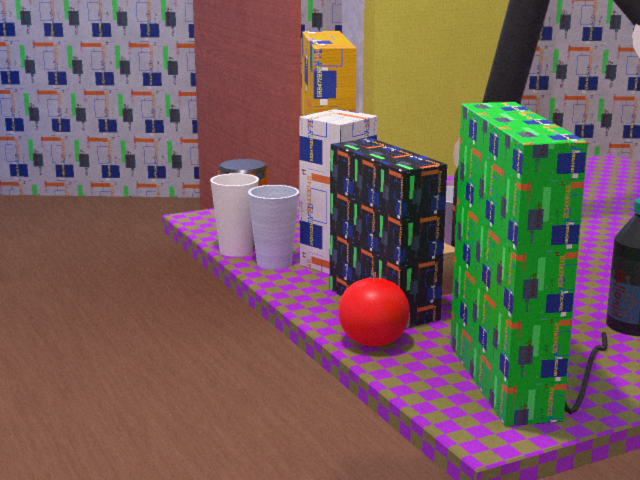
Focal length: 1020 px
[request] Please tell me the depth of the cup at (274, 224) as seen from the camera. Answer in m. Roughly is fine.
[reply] 1.4
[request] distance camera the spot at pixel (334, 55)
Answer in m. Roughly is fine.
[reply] 1.4
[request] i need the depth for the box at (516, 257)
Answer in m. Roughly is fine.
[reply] 0.9
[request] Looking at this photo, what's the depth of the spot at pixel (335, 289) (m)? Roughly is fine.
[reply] 1.3
